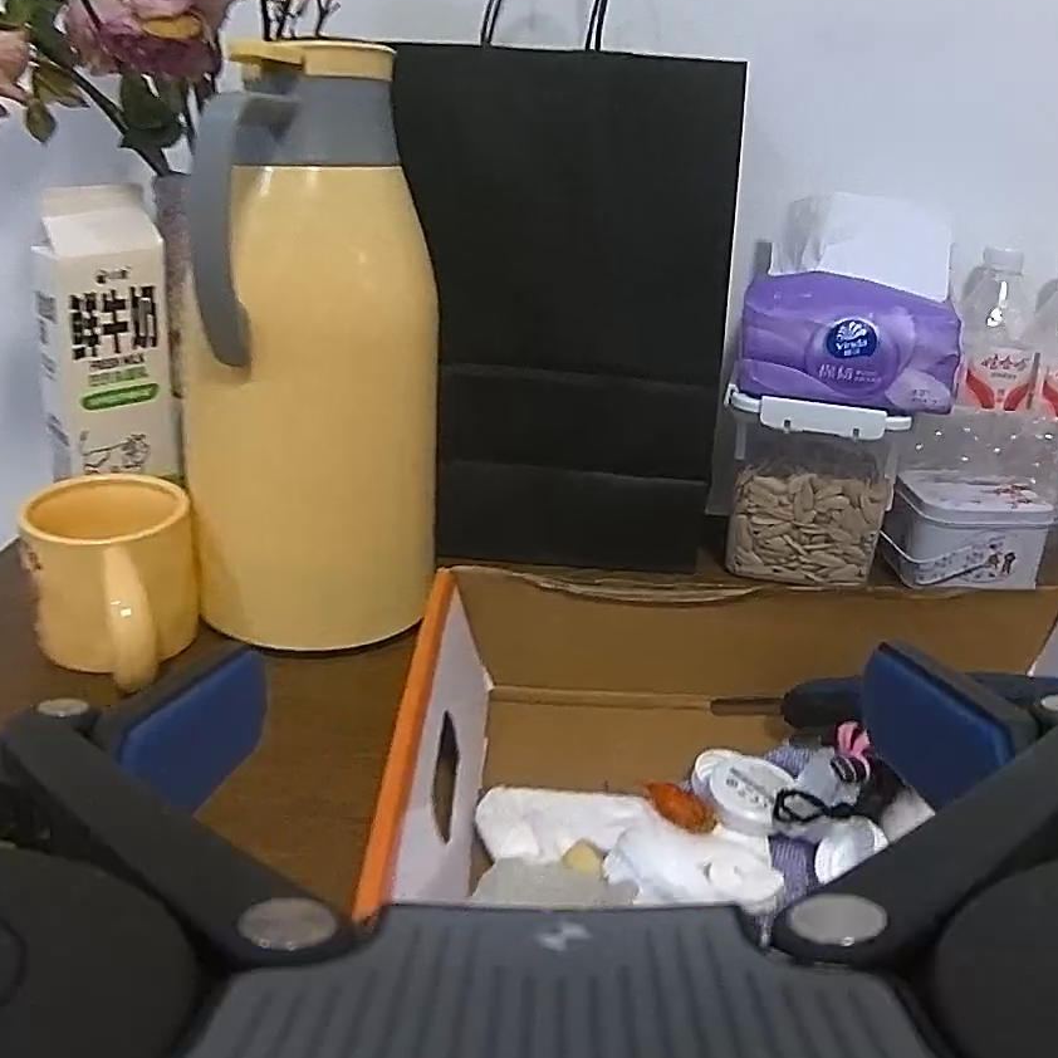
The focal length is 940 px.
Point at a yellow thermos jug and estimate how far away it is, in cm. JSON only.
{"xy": [310, 331], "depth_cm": 43.4}
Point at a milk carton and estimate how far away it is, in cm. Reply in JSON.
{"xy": [102, 302], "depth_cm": 51.2}
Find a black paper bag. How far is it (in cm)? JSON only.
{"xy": [576, 182], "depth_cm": 55.9}
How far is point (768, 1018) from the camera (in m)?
0.050
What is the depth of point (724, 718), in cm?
44.5
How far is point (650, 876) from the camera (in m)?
0.311
